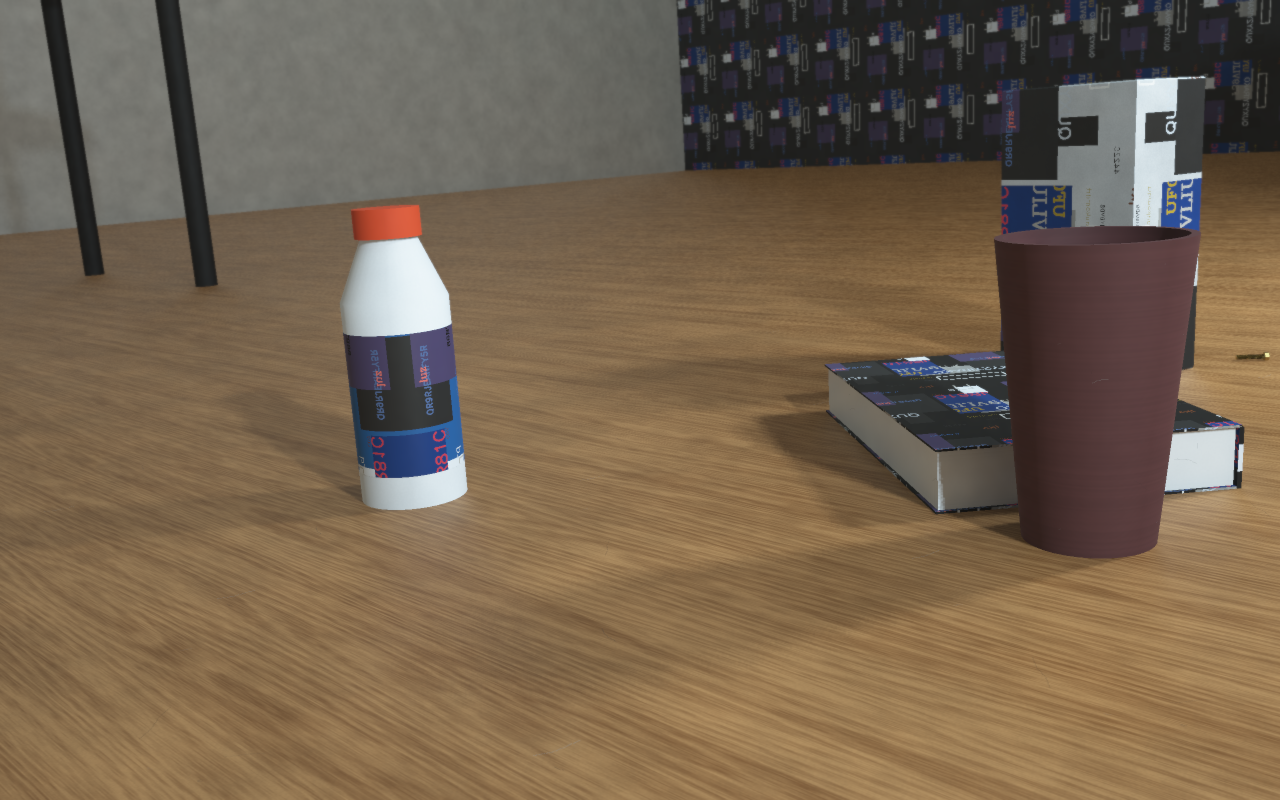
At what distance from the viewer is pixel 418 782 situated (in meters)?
0.304

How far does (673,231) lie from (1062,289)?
1.586 meters

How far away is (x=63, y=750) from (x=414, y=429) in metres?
0.222

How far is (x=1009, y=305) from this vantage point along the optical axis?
1.393ft

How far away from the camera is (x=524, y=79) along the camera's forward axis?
445.2 cm

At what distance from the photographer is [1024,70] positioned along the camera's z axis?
396.8 centimetres

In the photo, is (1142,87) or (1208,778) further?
(1142,87)

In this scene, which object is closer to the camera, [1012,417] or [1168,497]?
[1012,417]

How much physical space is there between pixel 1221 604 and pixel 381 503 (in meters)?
0.342

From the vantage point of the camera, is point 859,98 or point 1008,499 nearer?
point 1008,499

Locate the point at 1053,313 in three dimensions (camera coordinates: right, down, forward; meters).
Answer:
(0.142, -0.030, 0.407)

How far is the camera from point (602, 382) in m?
0.787

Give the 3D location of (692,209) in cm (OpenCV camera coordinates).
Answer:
(11.0, -40.1, 250.1)

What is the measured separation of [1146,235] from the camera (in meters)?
0.442

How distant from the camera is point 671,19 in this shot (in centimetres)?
496.2

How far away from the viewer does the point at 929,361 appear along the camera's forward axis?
0.653 metres

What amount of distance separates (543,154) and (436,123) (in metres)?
0.502
